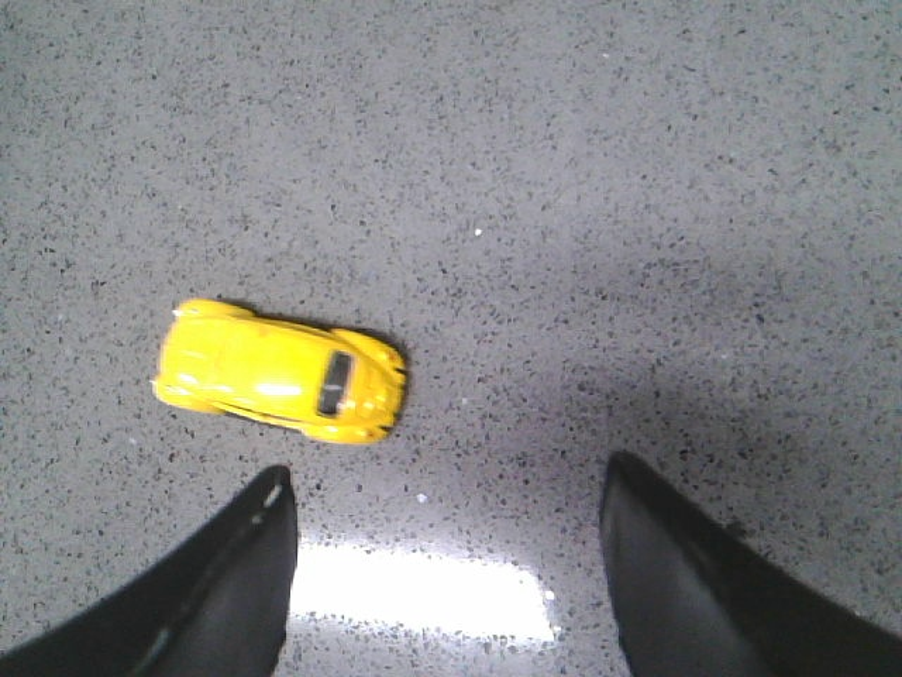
need width of the car at (330, 384)
Answer: 4.1 centimeters.
Before I go further, how long is the car at (330, 384)?
Answer: 9.9 centimeters.
